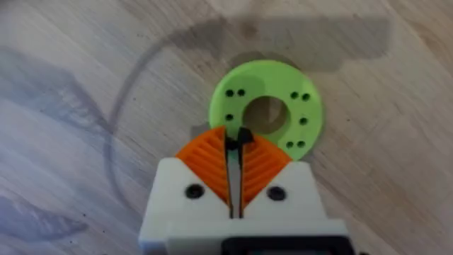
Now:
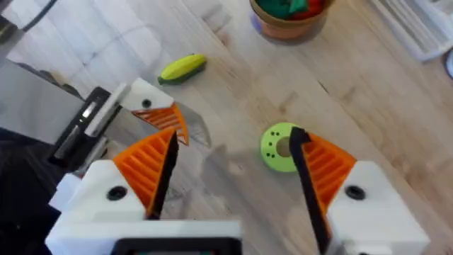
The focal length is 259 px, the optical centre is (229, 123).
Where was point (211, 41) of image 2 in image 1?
out of view
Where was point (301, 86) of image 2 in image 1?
out of view
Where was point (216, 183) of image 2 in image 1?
[137, 196]
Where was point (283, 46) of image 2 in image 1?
out of view
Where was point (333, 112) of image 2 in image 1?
[370, 19]
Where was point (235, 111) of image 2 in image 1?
[139, 47]
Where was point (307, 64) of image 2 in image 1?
out of view
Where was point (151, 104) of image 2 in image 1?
out of view
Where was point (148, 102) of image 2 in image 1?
out of view
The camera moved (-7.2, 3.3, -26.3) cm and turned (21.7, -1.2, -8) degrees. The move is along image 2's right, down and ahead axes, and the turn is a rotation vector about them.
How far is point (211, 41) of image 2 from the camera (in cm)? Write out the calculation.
Match in image 1: out of view, so can't triangulate
Depth by eye ≈ 48.5 cm
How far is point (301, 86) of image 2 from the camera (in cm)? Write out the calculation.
Match in image 1: out of view, so can't triangulate
Depth by eye ≈ 47.3 cm
